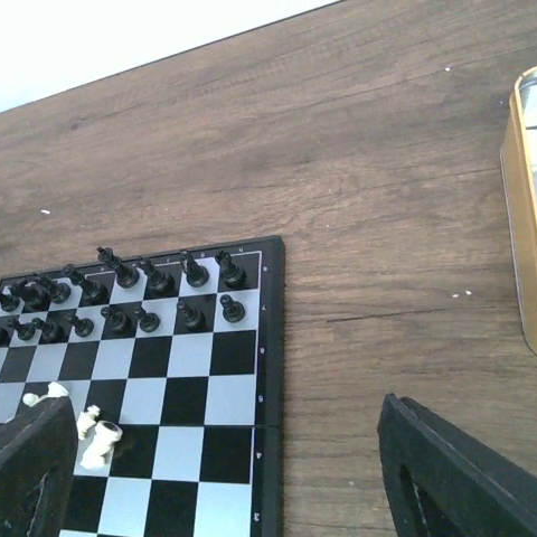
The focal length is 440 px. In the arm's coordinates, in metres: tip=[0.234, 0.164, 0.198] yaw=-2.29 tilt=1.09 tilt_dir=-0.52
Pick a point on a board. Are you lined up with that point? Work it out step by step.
Board: at (192, 397)
Going straight down, the gripper lands at: (349, 516)
Offset right in the picture: about -0.088 m
Offset up in the picture: about 0.070 m
Picture right, in the arm's axes = (cos(yaw), sin(yaw)) = (cos(-2.29), sin(-2.29)) = (-0.659, -0.752)
Picture up, in the arm's axes = (-sin(yaw), cos(yaw)) = (0.752, -0.659)
Move = offset right * picture right + offset up * picture up = -0.088 * (-0.659, -0.752) + 0.070 * (0.752, -0.659) = (0.111, 0.020) m
Goal = tip + move = (0.234, 0.164) + (0.111, 0.020) = (0.345, 0.184) m
Length of the move = sqrt(0.111^2 + 0.020^2) = 0.113 m
Lined up (within 0.02 m)? 0.113 >= 0.02, so no
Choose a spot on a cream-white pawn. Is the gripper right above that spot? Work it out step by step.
Cream-white pawn: at (107, 433)
Going straight down, the gripper lands at: (349, 516)
Offset right in the picture: about -0.139 m
Offset up in the picture: about 0.047 m
Picture right, in the arm's axes = (cos(yaw), sin(yaw)) = (cos(-2.29), sin(-2.29)) = (-0.659, -0.752)
Picture up, in the arm's axes = (-sin(yaw), cos(yaw)) = (0.752, -0.659)
Move = offset right * picture right + offset up * picture up = -0.139 * (-0.659, -0.752) + 0.047 * (0.752, -0.659) = (0.127, 0.074) m
Goal = tip + move = (0.234, 0.164) + (0.127, 0.074) = (0.361, 0.238) m
Length of the move = sqrt(0.127^2 + 0.074^2) = 0.147 m
Lined up (within 0.02 m)? 0.147 >= 0.02, so no
